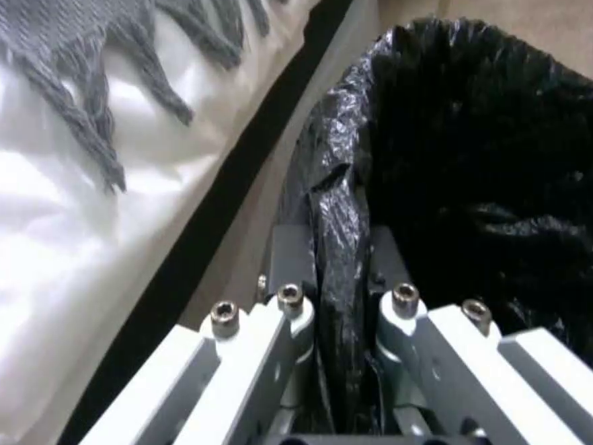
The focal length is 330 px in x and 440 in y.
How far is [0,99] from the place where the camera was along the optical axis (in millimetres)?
215

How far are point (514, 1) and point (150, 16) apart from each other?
1.034 metres

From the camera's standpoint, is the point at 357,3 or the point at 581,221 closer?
the point at 581,221

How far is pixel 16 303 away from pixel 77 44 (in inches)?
6.01

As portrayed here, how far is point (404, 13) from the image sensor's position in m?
1.212

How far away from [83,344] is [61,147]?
0.390 feet

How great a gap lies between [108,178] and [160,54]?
0.112 metres

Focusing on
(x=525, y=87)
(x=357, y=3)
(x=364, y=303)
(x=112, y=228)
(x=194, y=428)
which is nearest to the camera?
(x=194, y=428)

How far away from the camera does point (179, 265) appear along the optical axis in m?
0.388

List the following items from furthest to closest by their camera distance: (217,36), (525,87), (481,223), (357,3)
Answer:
1. (357,3)
2. (217,36)
3. (481,223)
4. (525,87)

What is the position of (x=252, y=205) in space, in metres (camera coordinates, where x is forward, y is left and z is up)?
(0.547, 0.073, 0.021)

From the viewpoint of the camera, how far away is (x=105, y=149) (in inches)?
9.88

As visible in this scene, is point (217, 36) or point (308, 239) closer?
point (308, 239)

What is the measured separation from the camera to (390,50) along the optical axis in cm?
14.8

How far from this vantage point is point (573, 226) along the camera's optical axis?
17.2 cm

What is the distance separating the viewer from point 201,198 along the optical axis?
1.307 feet

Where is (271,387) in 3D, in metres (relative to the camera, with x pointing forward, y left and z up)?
(0.080, 0.006, -0.030)

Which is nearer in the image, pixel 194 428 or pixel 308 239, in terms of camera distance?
pixel 194 428

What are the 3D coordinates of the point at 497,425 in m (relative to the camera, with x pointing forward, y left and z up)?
(0.062, -0.038, -0.029)

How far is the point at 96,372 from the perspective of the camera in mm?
301

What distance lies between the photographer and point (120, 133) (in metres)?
0.277

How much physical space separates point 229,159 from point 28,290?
276 mm
